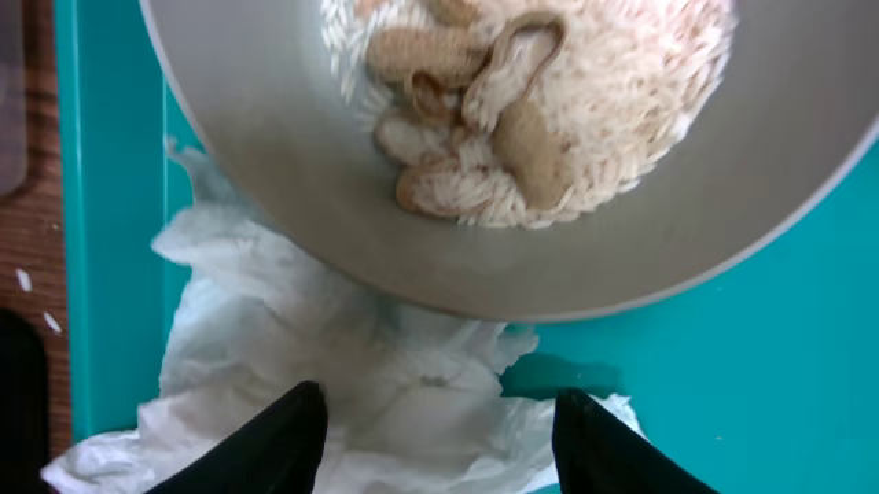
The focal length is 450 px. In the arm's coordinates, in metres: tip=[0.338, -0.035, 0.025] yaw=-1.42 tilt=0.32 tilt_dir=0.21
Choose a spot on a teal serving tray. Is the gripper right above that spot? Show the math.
Teal serving tray: pixel (743, 361)
Going straight down, the gripper lands at: (436, 404)
Error right in the picture ≈ 0.086 m
Error up in the picture ≈ -0.001 m
Picture right, in the arm's axes = (cos(yaw), sin(yaw)) = (cos(-1.42), sin(-1.42)) = (0.150, -0.989)
Picture up, in the arm's axes = (-sin(yaw), cos(yaw)) = (0.989, 0.150)
Move = error right × picture right + error up × picture up = 0.086 × (0.150, -0.989) + (-0.001) × (0.989, 0.150) = (0.012, -0.085) m
Goal = tip + move = (0.338, -0.035) + (0.012, -0.085) = (0.350, -0.120) m
Distance to move = √(0.012² + (-0.085)²) = 0.086 m
Lined up (within 0.02 m)? 0.086 ≥ 0.02, so no
